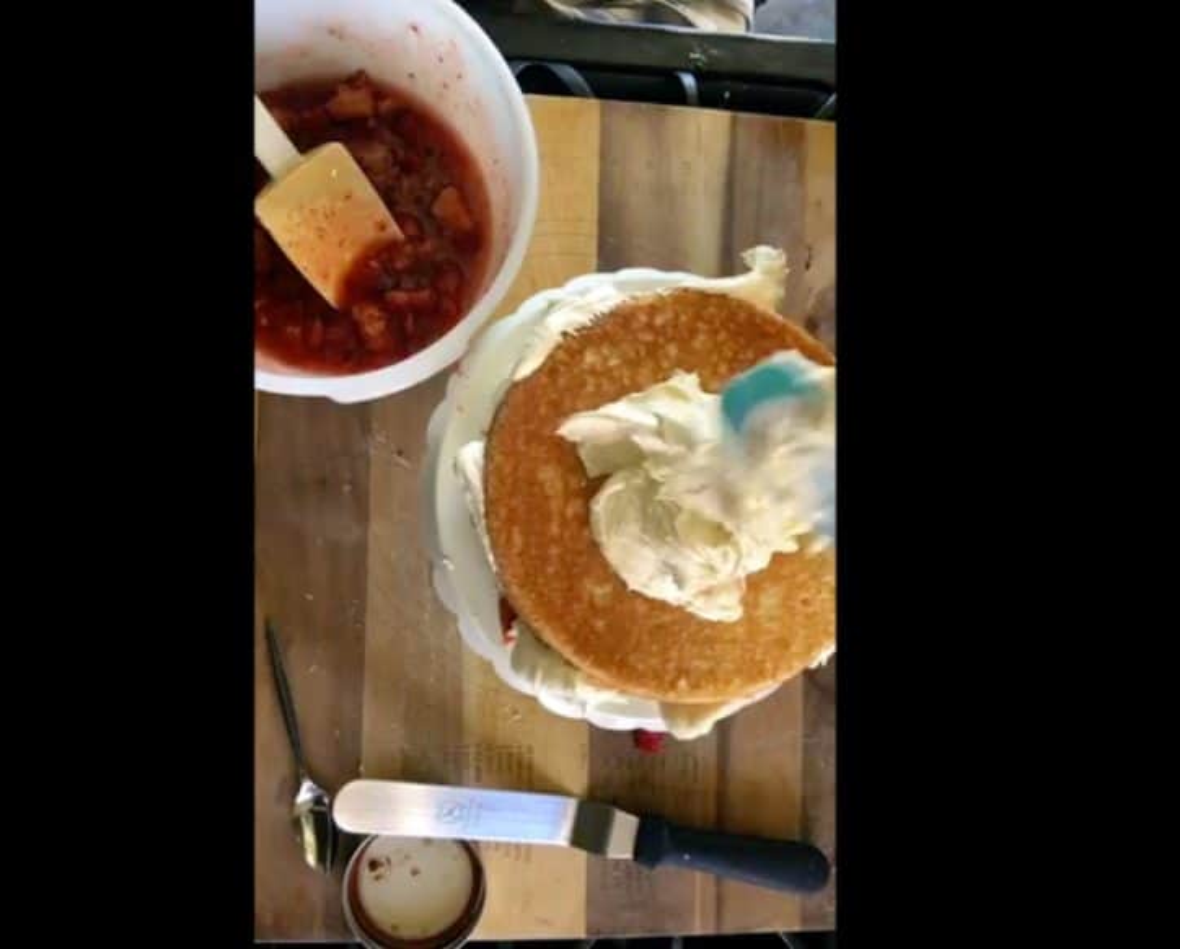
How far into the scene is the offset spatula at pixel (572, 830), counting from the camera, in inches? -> Close to 44.9 in.
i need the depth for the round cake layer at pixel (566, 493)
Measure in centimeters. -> About 102.5 cm.
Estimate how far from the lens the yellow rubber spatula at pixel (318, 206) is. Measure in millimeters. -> Around 1044 mm.
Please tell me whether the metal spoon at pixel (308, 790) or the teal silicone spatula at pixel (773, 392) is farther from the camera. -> The more distant is the metal spoon.
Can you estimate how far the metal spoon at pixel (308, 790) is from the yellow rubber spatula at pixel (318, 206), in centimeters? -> It comes to 34.1 cm.
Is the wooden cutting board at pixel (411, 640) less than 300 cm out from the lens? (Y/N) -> Y
